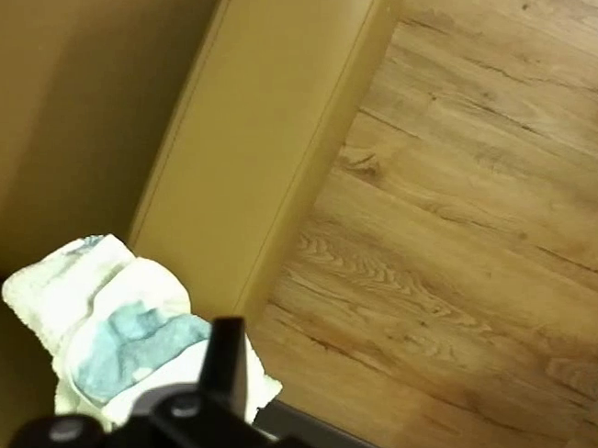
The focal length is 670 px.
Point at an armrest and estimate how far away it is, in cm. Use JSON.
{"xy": [309, 7], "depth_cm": 45.6}
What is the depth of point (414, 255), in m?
1.208
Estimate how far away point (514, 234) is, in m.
1.176
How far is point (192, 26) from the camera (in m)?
0.677
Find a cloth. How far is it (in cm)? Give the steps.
Pixel: (96, 298)
Edges: (52, 356), (181, 285)
Size in pixels = √((181 − 52)² + (356 − 285)²) = 147 px
Physical size ≈ 10.7 cm
Distance from the camera = focal length × physical size ÷ size in pixels = 670 × 10.7 ÷ 147 = 48.8 cm
